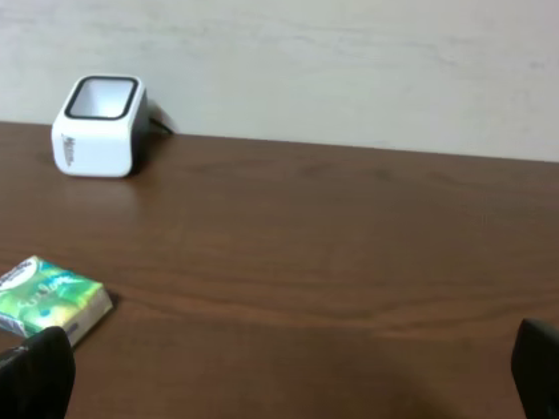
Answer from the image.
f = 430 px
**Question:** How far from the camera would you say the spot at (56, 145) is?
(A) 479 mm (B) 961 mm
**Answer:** A

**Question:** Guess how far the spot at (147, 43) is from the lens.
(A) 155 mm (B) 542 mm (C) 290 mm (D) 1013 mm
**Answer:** B

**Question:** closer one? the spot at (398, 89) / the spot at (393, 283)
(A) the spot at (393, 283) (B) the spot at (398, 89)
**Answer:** A

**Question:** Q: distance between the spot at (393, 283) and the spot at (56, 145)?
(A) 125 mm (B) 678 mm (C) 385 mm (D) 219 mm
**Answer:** C

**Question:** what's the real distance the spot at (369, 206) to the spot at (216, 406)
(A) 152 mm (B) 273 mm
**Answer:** B

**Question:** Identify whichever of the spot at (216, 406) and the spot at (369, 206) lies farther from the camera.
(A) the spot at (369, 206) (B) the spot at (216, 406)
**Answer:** A

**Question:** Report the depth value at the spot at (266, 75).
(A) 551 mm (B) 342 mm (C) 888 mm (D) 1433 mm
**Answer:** A

